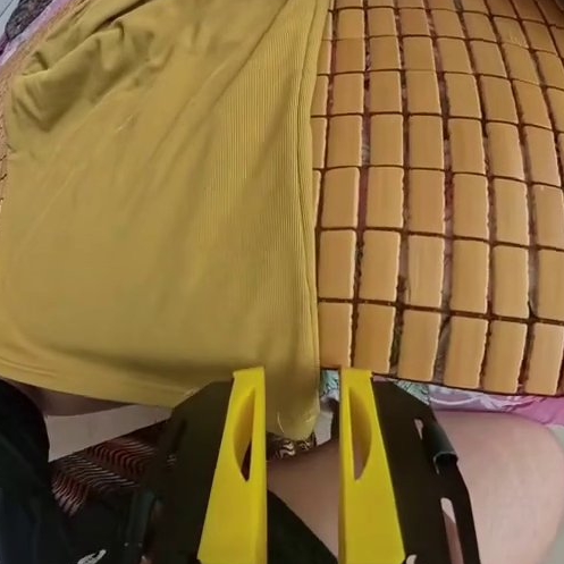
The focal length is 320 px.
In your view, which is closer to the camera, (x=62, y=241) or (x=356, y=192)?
(x=356, y=192)

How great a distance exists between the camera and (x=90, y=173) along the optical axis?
277 mm

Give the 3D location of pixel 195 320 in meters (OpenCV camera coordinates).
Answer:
(-0.059, 0.024, 0.213)

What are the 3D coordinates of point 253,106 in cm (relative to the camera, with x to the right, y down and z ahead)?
(-2.2, -13.5, 23.1)

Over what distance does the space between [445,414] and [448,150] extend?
168 mm

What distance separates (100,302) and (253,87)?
0.678ft

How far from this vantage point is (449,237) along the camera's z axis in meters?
0.170

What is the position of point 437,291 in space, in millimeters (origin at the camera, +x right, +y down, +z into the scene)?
(85, 2, 164)

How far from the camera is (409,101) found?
19.0cm

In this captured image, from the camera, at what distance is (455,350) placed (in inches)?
6.14

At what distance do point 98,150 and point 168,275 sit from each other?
0.560 feet

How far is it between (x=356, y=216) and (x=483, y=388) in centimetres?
12.4

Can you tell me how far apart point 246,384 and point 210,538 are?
0.176ft

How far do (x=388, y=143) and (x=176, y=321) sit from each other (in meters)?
0.182

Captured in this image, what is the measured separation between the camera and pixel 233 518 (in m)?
0.056

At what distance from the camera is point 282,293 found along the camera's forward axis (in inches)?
7.67

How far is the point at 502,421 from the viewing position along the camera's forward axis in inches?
6.17

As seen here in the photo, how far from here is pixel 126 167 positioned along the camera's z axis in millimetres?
263

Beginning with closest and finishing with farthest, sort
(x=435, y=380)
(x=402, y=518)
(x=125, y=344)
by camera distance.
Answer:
(x=402, y=518) < (x=435, y=380) < (x=125, y=344)

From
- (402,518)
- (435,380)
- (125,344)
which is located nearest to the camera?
(402,518)

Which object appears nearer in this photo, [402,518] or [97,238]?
[402,518]

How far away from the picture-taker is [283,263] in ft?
0.649
